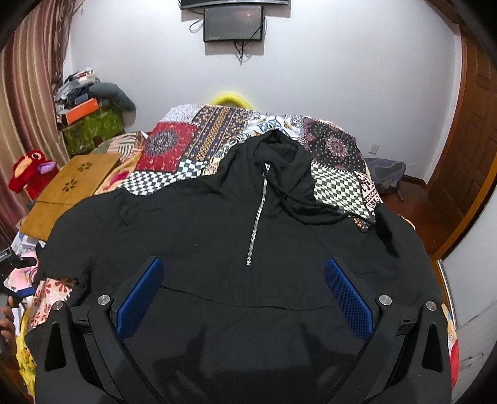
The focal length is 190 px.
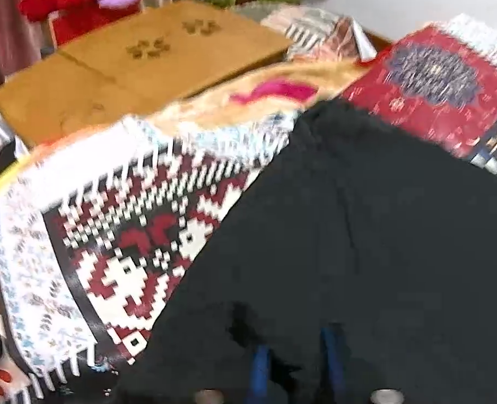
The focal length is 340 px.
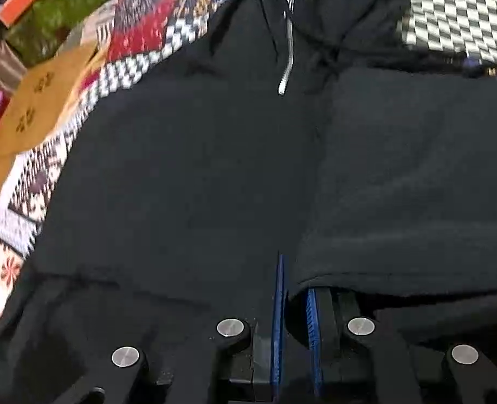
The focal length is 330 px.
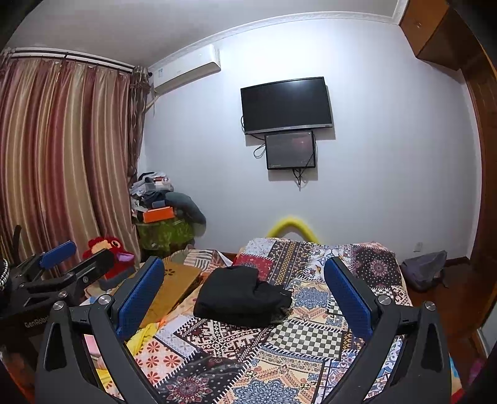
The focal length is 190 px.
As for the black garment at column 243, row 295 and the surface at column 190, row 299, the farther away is the surface at column 190, row 299.
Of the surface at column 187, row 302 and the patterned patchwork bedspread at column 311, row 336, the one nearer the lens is the patterned patchwork bedspread at column 311, row 336.
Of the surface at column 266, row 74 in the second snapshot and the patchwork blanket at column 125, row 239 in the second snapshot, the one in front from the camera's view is the patchwork blanket at column 125, row 239 in the second snapshot.
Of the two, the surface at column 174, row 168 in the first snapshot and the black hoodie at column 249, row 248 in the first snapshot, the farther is the surface at column 174, row 168 in the first snapshot.
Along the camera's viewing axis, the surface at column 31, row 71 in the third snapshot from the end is 49.7 cm out.
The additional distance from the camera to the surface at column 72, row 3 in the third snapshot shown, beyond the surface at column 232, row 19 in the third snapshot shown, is 93.2 cm.
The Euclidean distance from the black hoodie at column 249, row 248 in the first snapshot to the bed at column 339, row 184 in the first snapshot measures 34.1 cm.
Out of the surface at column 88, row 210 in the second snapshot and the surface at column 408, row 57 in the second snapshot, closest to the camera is the surface at column 88, row 210 in the second snapshot.
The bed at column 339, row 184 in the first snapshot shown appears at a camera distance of 48.0 cm.
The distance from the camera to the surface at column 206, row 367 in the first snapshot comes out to 14.8 cm.
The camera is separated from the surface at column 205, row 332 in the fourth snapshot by 45.0 cm.
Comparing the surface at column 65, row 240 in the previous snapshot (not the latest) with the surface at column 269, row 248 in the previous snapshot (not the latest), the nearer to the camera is the surface at column 269, row 248 in the previous snapshot (not the latest).
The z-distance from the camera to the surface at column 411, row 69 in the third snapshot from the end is 35.2 cm.
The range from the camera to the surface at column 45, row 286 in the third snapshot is 28.5 cm.
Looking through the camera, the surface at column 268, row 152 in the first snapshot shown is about 42.8 cm away.
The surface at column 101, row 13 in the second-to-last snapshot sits 92.3 cm from the camera.
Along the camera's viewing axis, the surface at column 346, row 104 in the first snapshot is 116.2 cm out.
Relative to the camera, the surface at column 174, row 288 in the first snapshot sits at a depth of 23.0 cm.
